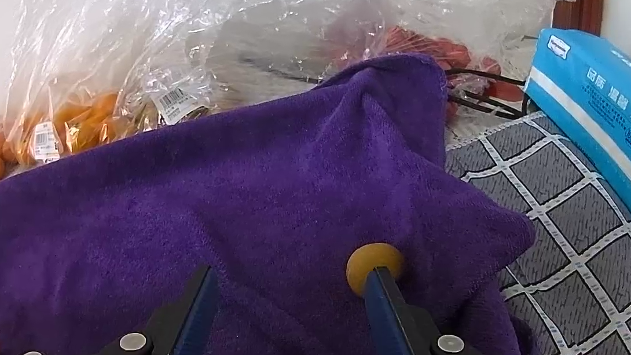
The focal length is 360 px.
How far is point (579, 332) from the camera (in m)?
0.11
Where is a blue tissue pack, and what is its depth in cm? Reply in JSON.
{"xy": [582, 65], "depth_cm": 15.5}
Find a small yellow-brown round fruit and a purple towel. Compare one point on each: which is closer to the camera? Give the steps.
Small yellow-brown round fruit: at (366, 258), depth ~ 14.2 cm
Purple towel: at (64, 258), depth ~ 19.9 cm
Comparison: 14.2 < 19.9
Closer to the camera: small yellow-brown round fruit
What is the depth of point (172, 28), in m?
0.24
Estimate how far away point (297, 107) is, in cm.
22.7
